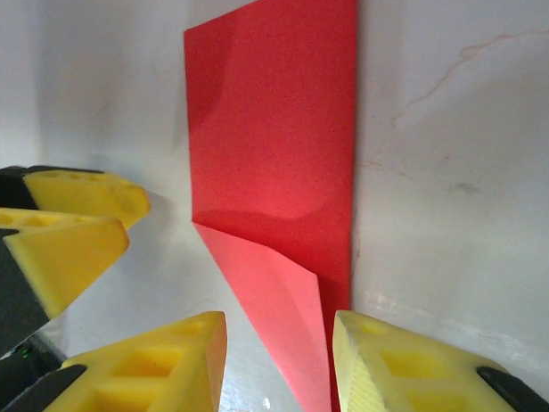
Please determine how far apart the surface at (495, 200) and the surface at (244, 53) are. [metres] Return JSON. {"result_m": 0.11}
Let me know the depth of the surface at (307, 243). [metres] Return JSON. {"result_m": 0.15}
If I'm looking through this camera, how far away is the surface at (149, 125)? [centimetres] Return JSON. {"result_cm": 21}
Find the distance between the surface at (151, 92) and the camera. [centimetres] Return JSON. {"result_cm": 20}
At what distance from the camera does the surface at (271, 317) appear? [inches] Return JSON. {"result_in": 7}
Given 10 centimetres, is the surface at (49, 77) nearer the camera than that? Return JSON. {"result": false}
